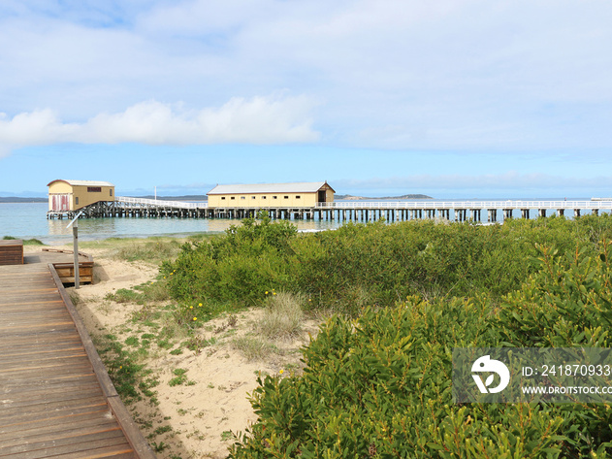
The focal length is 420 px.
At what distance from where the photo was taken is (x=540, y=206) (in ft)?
160

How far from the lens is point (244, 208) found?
63.6 m

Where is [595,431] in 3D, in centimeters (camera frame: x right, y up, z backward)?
(136, -95, -202)

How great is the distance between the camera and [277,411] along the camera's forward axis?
2569mm

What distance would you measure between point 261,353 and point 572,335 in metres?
5.10

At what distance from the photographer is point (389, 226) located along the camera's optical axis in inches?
442

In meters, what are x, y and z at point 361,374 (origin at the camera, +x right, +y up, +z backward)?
(0.36, -0.94, -2.77)

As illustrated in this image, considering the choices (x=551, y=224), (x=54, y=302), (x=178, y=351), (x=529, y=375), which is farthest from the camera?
(x=551, y=224)

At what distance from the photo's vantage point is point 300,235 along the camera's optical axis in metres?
10.9

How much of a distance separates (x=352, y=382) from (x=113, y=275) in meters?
12.8

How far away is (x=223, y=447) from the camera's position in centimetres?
484

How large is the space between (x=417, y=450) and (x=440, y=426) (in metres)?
0.18

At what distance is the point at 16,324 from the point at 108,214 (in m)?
72.1

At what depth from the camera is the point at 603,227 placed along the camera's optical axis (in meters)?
12.4

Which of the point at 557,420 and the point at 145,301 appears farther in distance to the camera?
the point at 145,301

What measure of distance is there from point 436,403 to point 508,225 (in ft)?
33.9

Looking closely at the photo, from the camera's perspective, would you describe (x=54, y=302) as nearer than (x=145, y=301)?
Yes

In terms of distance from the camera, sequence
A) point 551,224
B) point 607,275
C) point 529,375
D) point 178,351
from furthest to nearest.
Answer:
1. point 551,224
2. point 178,351
3. point 607,275
4. point 529,375

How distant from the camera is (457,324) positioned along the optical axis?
3.02 m

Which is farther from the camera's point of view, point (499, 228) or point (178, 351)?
point (499, 228)

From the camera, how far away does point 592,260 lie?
9.34ft

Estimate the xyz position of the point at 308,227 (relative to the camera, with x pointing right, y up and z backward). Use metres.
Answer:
(0.31, 0.21, -46.92)

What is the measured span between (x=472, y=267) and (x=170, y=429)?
610 cm
